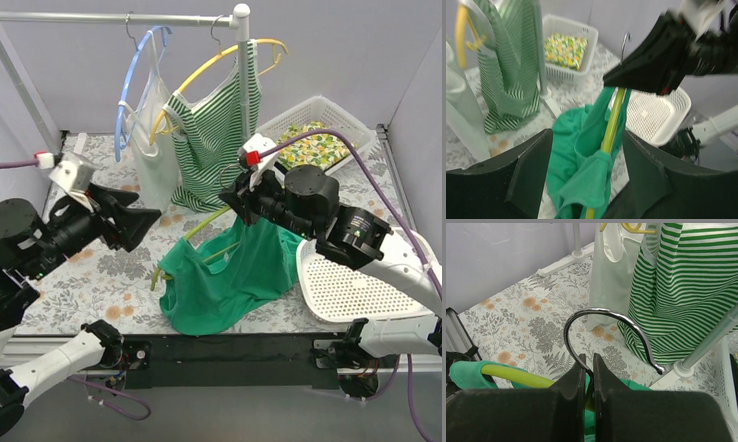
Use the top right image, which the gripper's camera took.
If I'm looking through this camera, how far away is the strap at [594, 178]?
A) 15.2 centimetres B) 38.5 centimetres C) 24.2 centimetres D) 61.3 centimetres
C) 24.2 centimetres
